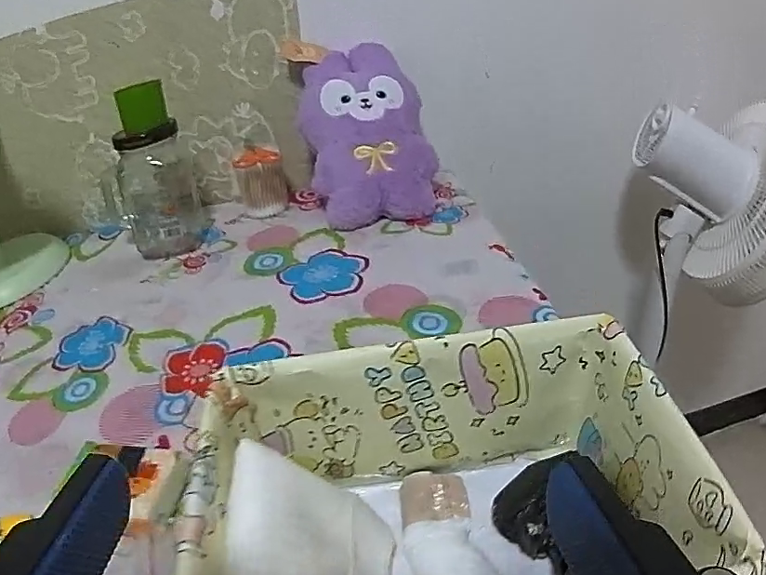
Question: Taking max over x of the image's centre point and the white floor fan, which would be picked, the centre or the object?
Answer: the object

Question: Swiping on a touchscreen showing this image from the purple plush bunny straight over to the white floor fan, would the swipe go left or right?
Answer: right

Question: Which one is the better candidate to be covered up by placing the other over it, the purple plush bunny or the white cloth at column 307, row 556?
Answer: the white cloth

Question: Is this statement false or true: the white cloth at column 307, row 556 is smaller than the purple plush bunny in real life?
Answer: true

